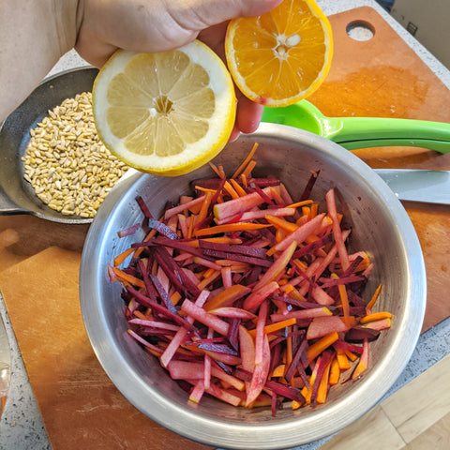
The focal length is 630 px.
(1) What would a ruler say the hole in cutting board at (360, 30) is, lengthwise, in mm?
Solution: 23 mm
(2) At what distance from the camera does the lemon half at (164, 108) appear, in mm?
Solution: 335 mm
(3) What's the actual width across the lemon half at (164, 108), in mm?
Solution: 64 mm
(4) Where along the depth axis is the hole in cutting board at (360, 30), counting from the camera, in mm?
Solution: 510 mm
